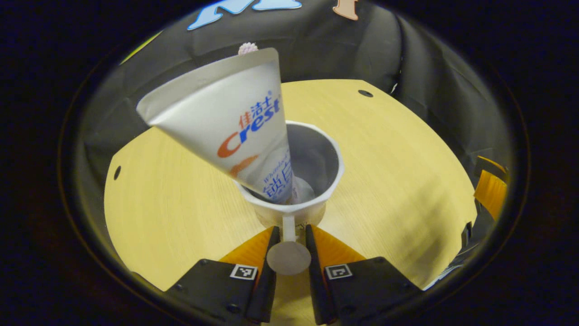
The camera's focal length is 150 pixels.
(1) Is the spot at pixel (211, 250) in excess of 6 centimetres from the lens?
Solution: Yes.
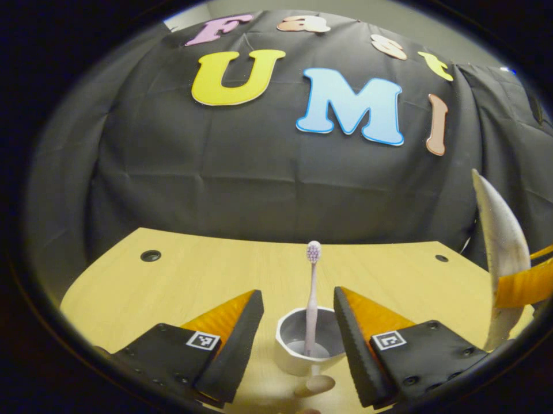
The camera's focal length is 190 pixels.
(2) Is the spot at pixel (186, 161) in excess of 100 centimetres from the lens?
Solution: No.
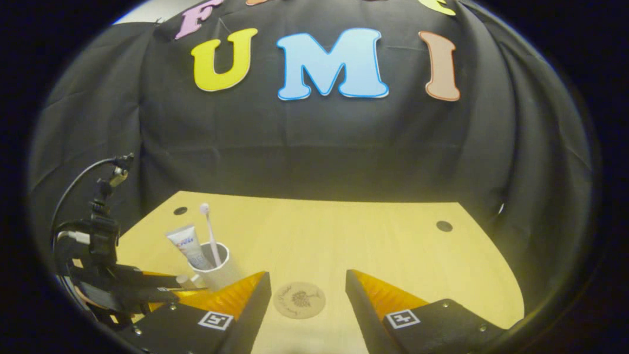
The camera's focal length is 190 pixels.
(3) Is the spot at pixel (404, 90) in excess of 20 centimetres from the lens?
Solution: Yes.
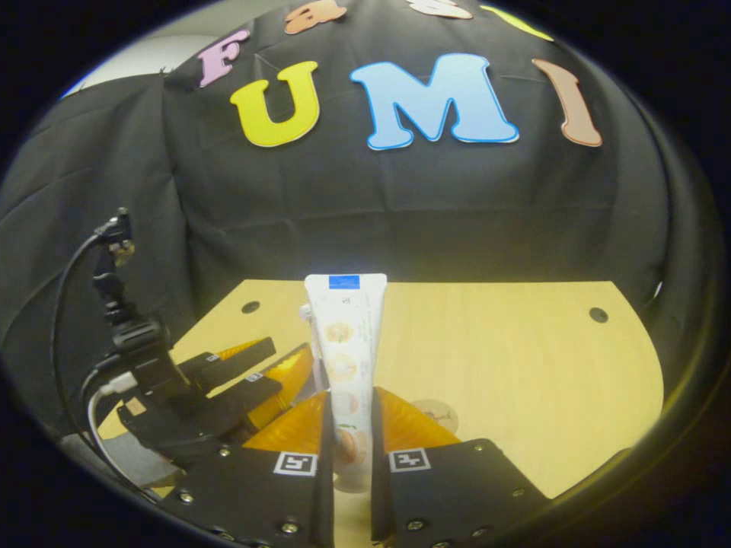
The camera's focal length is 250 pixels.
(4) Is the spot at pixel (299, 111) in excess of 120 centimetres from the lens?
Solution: No.
